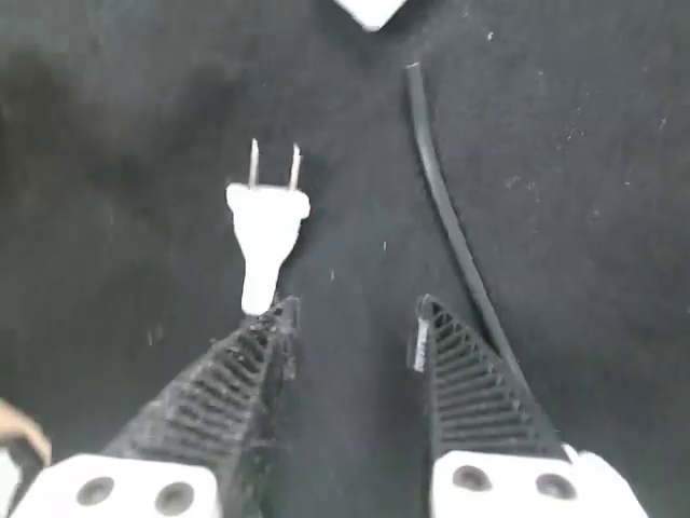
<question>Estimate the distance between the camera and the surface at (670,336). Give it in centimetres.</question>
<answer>16.3 centimeters</answer>
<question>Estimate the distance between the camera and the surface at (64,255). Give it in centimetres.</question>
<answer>16.3 centimeters</answer>
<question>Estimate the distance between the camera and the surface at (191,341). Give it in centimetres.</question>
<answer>16.5 centimeters</answer>
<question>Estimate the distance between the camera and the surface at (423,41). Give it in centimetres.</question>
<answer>15.7 centimeters</answer>
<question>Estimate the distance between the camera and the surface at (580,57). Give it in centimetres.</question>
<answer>15.7 centimeters</answer>
